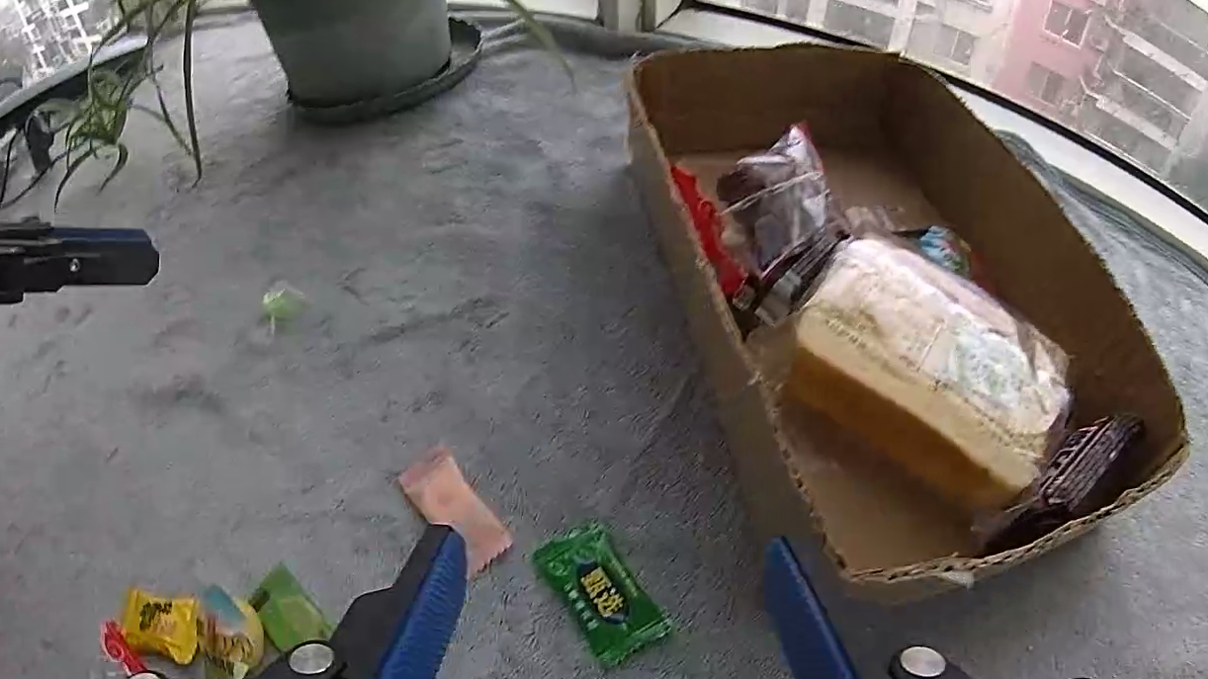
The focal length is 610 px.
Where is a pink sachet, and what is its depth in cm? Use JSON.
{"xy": [438, 490], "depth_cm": 21.0}
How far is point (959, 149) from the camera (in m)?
0.26
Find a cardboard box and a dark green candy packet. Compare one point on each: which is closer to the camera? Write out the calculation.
Cardboard box: pixel (900, 141), depth: about 30.2 cm
Dark green candy packet: pixel (619, 619), depth: about 18.4 cm
Compare the depths: 18.4 < 30.2
Closer to the camera: dark green candy packet
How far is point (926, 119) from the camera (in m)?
0.28
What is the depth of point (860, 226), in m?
0.28
